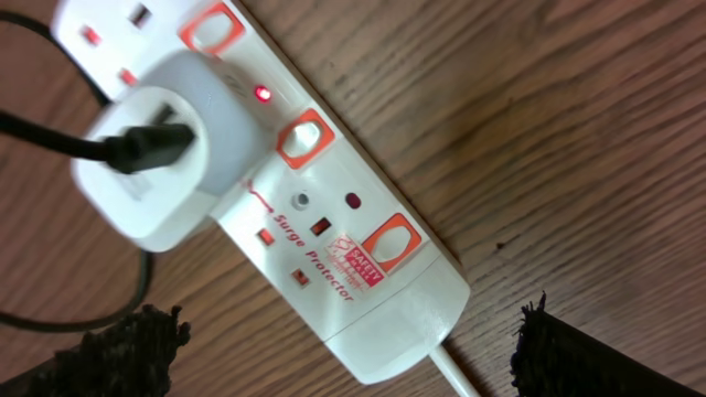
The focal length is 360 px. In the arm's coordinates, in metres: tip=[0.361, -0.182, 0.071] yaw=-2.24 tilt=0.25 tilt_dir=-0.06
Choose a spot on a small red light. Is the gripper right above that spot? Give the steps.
Small red light: at (263, 94)
Where the gripper would land: (369, 254)
Gap right in the image ≈ -0.043 m
Gap up in the image ≈ 0.063 m
Image right, in the arm's axes = (cos(yaw), sin(yaw)) = (cos(-2.24), sin(-2.24)) = (-0.620, -0.784)
Image up, in the arm's axes = (-sin(yaw), cos(yaw)) = (0.784, -0.620)
Move = gap right × image right + gap up × image up = -0.043 × (-0.620, -0.784) + 0.063 × (0.784, -0.620) = (0.076, -0.005) m
Goal = tip + move = (0.361, -0.182) + (0.076, -0.005) = (0.437, -0.187) m
Length of the move = √(0.076² + (-0.005)²) = 0.076 m
Lined up (within 0.02 m)? 0.076 ≥ 0.02, so no
